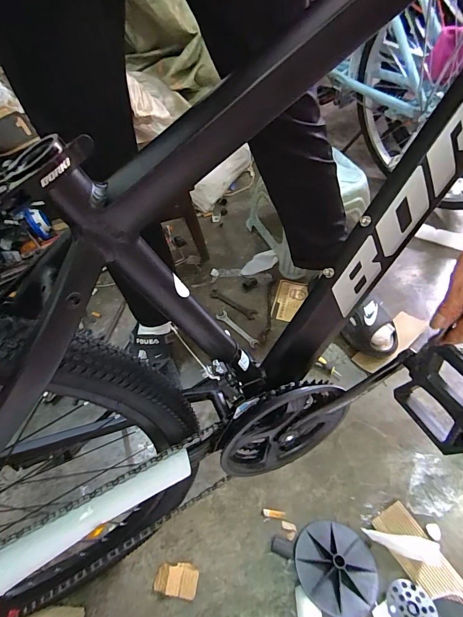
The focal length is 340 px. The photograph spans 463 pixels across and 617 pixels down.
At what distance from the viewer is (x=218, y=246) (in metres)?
1.054

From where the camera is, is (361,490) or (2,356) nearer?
(2,356)

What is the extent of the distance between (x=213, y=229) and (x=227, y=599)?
911mm

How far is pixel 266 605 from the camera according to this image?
0.568m

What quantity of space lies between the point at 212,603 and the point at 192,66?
1.474 meters

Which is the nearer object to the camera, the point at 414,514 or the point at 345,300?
the point at 345,300

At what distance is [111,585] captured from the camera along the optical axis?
1.954 feet

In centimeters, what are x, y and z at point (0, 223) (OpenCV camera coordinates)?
(-69.6, -25.7, 102.6)

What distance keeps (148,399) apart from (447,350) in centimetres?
30.5

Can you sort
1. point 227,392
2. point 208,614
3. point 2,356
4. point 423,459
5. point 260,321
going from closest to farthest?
1. point 2,356
2. point 227,392
3. point 208,614
4. point 423,459
5. point 260,321

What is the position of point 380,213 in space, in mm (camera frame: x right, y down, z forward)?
(148, -95, 339)

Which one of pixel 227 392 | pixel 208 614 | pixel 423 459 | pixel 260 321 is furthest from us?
pixel 260 321

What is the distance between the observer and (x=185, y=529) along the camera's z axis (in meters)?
0.637

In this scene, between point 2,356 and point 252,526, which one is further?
point 252,526

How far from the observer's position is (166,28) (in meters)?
1.100

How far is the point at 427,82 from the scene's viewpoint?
82.9cm

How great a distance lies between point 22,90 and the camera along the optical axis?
0.426 meters

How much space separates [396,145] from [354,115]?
0.287 meters

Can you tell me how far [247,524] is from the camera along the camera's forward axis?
0.634m

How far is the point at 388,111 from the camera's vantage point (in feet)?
3.136

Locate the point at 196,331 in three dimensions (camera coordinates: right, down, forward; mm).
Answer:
(-33, 22, 329)

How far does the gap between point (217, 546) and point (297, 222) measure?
0.656 m

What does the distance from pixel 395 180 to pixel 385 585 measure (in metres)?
0.636
